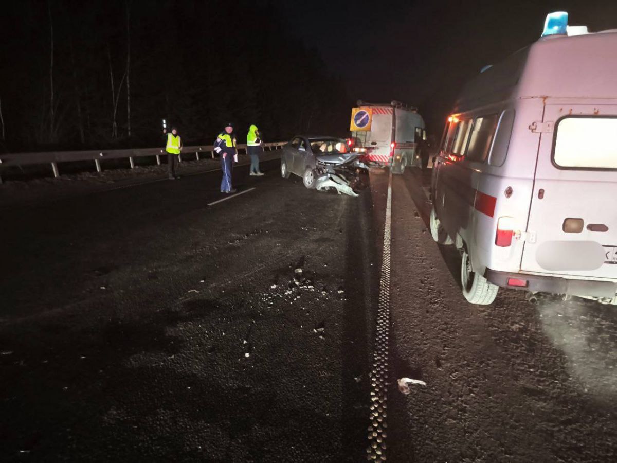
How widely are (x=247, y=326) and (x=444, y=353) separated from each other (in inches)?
75.1

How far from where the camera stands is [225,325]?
359 centimetres

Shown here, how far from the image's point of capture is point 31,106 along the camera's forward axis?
2350 cm

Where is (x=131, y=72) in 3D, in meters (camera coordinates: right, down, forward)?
(-13.99, -12.53, 27.78)

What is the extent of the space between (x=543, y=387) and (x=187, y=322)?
3249mm

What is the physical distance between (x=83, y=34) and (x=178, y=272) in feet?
90.5

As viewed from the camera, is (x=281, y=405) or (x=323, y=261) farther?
(x=323, y=261)

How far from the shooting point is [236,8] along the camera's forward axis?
4397 cm

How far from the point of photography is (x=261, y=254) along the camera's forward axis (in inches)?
220

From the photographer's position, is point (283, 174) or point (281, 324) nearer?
point (281, 324)

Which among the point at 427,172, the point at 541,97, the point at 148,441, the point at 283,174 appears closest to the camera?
the point at 148,441

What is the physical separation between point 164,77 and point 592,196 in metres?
33.5

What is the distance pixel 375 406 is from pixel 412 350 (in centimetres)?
83

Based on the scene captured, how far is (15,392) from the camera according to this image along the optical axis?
2.60 m

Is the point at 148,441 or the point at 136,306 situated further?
the point at 136,306

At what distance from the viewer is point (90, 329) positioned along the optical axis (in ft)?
11.3

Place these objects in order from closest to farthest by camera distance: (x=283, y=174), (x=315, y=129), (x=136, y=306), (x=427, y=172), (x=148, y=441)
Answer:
1. (x=148, y=441)
2. (x=136, y=306)
3. (x=283, y=174)
4. (x=427, y=172)
5. (x=315, y=129)

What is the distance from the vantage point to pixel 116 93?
2773 centimetres

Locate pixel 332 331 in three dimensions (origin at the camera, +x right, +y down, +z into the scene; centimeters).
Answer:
(25, 100, 354)

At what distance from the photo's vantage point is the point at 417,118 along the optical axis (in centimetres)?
1789

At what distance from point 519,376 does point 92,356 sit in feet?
11.9

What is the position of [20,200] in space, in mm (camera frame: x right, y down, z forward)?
(-7295, -774, 8906)

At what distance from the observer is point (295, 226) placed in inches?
284
